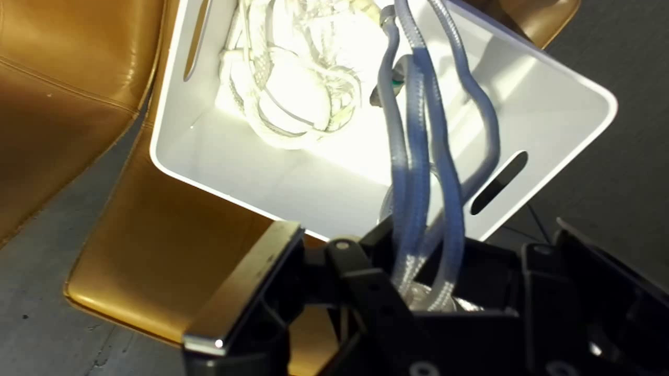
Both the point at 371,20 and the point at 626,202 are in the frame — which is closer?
the point at 371,20

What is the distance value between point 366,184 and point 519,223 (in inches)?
32.31

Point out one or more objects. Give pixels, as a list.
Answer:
- rope (416, 131)

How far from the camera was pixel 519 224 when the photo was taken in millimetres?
1193

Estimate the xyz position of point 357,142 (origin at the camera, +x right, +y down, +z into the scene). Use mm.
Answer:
(35, -66, 558)

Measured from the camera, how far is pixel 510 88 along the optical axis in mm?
476

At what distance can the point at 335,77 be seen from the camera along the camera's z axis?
1.634ft

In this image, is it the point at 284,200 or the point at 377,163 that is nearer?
the point at 284,200

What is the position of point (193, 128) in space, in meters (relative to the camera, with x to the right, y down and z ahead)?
(-0.181, -0.077, 0.495)

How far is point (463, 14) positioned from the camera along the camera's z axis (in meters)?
0.31

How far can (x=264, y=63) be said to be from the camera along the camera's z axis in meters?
0.49

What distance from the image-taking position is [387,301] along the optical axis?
9.1cm

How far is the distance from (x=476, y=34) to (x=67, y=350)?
2.018 ft

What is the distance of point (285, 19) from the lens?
46.5cm

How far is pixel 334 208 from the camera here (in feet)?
1.69

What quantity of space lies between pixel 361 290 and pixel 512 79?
458 mm

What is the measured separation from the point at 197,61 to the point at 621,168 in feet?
4.71

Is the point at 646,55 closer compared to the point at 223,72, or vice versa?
the point at 223,72
